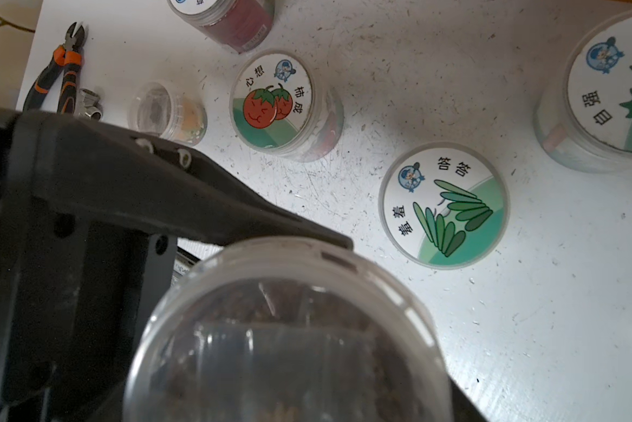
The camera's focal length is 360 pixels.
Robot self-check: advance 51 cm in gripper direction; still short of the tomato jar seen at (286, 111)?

nope

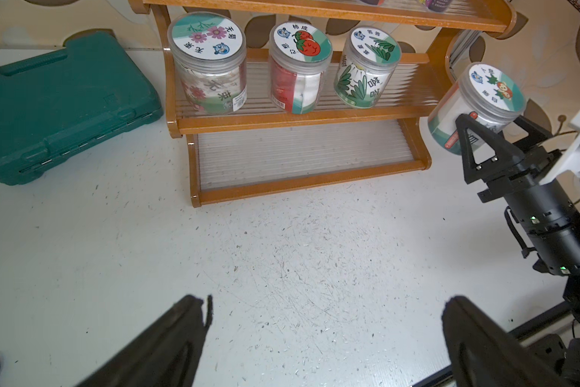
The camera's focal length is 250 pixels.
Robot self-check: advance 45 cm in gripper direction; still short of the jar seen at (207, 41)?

nope

